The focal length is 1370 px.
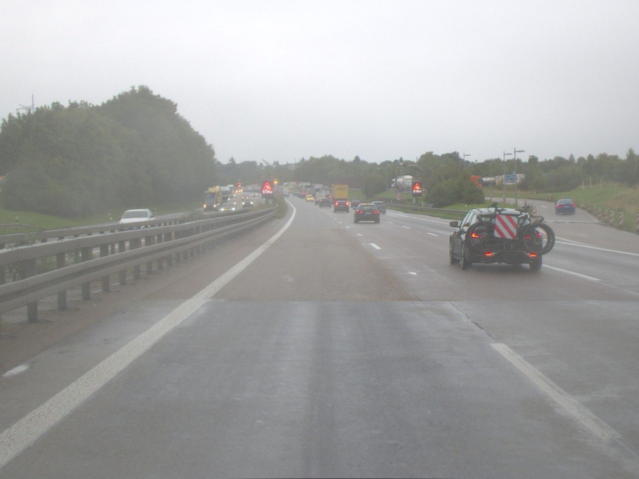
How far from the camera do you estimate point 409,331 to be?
15318mm

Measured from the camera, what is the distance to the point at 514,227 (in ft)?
95.1

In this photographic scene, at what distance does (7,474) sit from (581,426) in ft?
12.2

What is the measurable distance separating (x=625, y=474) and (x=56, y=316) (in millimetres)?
11254

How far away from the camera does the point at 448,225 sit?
1145 inches

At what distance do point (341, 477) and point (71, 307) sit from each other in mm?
11738

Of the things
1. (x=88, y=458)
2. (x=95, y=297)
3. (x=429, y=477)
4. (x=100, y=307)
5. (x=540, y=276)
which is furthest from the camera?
(x=540, y=276)

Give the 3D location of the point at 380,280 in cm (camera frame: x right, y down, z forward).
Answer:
(110, 72, 2443)

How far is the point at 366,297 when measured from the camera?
2016 centimetres

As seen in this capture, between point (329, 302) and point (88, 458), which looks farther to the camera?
point (329, 302)

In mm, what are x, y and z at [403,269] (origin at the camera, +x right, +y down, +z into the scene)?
(1711, 614, 27889)

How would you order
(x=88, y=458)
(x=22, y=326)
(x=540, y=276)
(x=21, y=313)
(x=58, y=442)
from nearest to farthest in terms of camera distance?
(x=88, y=458) → (x=58, y=442) → (x=22, y=326) → (x=21, y=313) → (x=540, y=276)

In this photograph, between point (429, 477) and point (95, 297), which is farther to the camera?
point (95, 297)

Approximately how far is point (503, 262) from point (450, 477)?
21.8 meters

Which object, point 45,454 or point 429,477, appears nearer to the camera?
point 429,477

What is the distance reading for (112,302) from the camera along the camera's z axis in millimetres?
19348

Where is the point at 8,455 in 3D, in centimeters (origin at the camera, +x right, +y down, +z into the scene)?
(-183, 126, 807)

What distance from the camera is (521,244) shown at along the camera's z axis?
28975mm

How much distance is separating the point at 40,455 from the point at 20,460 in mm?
111

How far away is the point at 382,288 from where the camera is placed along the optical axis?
22155 mm

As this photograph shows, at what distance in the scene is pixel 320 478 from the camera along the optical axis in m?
7.39

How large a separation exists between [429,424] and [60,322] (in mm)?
8394

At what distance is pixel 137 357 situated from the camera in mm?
13049
